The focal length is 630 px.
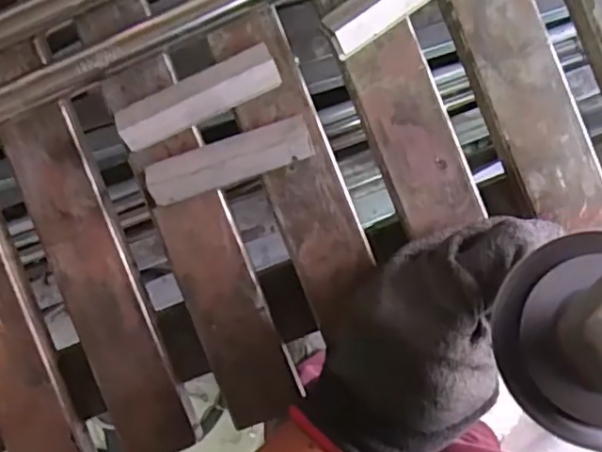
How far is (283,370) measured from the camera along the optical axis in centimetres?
40.9

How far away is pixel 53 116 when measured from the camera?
1.299 ft

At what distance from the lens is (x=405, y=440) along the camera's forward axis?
0.34 metres

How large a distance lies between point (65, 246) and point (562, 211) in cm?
31.8

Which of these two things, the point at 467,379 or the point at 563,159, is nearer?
the point at 467,379

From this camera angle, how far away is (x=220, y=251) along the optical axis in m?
0.40

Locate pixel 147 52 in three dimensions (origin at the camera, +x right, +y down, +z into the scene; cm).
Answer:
(-9.3, -10.5, 37.4)

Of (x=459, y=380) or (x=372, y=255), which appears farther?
(x=372, y=255)

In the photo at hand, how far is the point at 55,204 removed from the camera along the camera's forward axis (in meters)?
0.40

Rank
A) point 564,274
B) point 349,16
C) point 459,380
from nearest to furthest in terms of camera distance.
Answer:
point 564,274, point 459,380, point 349,16

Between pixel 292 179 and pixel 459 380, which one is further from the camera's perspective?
pixel 292 179

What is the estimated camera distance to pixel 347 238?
40.5 cm

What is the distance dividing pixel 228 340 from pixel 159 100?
16.0 cm

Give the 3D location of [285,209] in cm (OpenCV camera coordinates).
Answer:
(-1.0, -1.1, 40.3)

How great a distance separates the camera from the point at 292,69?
39.8 cm

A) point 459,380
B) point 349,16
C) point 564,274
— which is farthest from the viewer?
point 349,16

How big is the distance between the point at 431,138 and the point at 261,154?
0.356 ft

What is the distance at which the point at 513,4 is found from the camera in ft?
1.30

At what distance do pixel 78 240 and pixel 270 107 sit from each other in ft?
0.49

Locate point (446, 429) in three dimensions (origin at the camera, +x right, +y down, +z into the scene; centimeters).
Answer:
(7.7, 10.9, 33.9)

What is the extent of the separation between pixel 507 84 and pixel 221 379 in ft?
0.86

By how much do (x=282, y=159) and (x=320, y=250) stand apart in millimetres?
64

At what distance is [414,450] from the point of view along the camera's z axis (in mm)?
343
